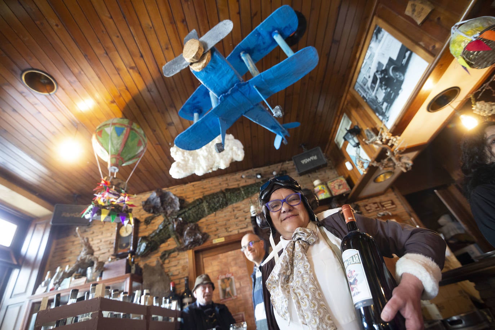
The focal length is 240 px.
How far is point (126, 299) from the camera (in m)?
2.109
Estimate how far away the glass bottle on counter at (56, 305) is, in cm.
162.2
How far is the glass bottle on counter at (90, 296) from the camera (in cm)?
167.6
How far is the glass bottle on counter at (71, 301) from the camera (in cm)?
158.0
